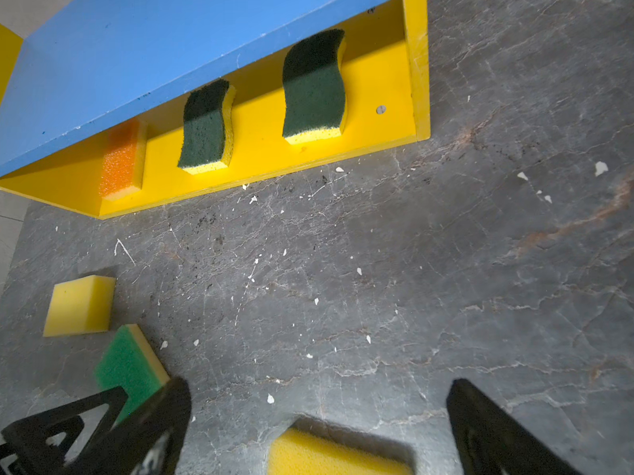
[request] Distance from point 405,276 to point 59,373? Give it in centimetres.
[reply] That's roughly 51.7 cm.
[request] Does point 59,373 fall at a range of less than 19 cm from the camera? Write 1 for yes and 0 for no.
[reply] 0
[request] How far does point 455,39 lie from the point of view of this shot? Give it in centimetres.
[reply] 26.7 cm.
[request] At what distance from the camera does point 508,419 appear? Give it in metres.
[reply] Depth: 0.073 m.
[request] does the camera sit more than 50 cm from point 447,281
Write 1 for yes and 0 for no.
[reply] 0
